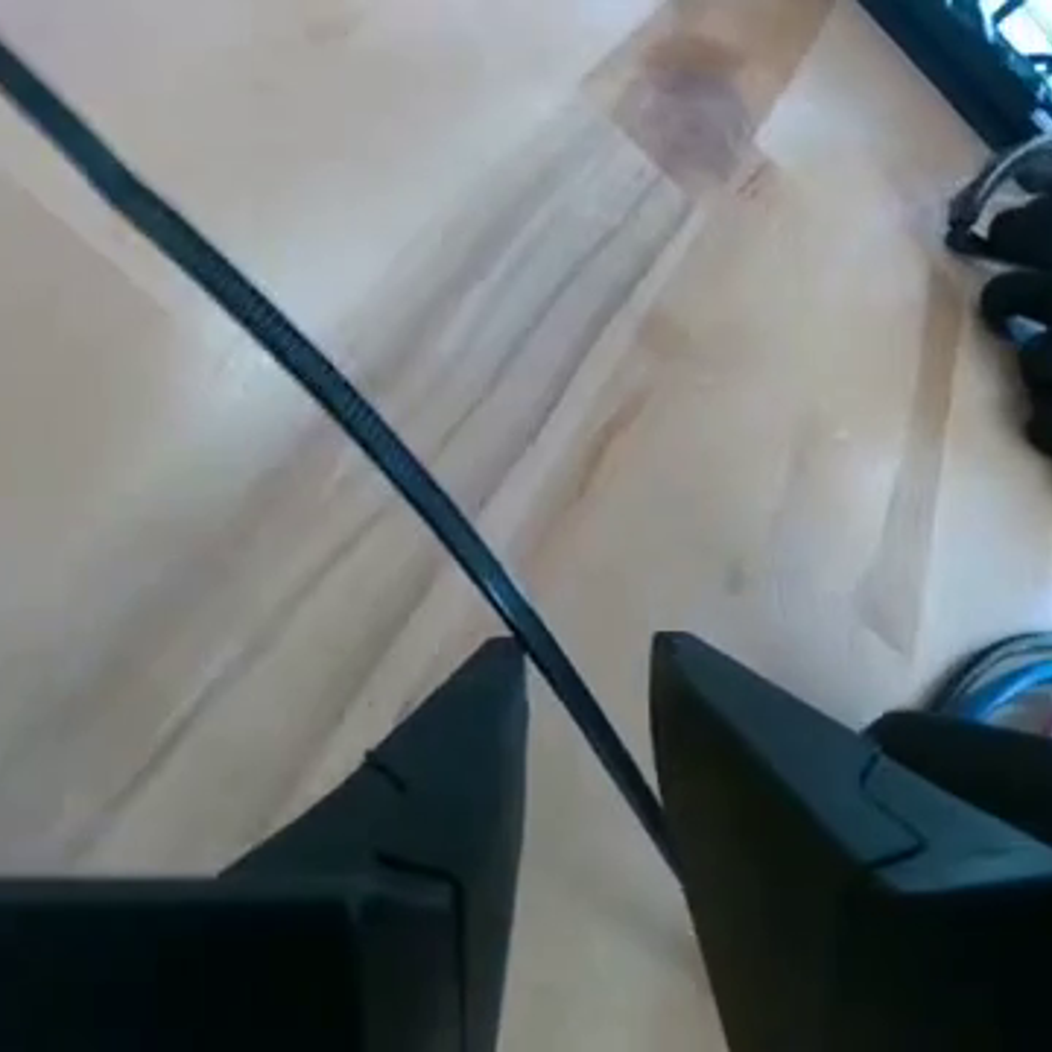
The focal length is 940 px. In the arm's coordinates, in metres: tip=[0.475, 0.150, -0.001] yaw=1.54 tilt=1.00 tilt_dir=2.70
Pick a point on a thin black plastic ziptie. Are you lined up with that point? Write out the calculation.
Thin black plastic ziptie: pixel (21, 92)
Where the gripper would land, going straight down: (486, 752)
Error right in the image ≈ -0.084 m
Error up in the image ≈ 0.088 m
Image right, in the arm's axes = (cos(yaw), sin(yaw)) = (cos(1.54), sin(1.54)) = (0.031, 1.000)
Image up, in the arm's axes = (-sin(yaw), cos(yaw)) = (-1.000, 0.031)
Move = error right · image right + error up · image up = -0.084 · (0.031, 1.000) + 0.088 · (-1.000, 0.031) = (-0.091, -0.081) m
Goal = tip + move = (0.475, 0.150) + (-0.091, -0.081) = (0.384, 0.069) m
Distance to move = √((-0.091)² + (-0.081)²) = 0.122 m
Lined up (within 0.02 m)? 0.122 ≥ 0.02, so no
